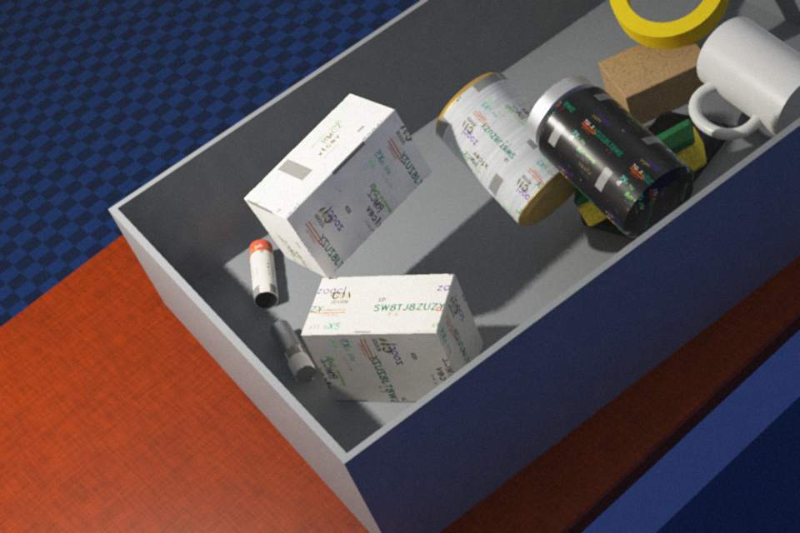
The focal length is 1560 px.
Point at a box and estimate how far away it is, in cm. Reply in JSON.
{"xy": [339, 184], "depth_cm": 121.8}
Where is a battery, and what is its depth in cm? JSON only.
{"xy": [292, 351], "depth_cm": 128.9}
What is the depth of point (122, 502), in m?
1.26
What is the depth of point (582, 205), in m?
1.25
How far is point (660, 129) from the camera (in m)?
1.36
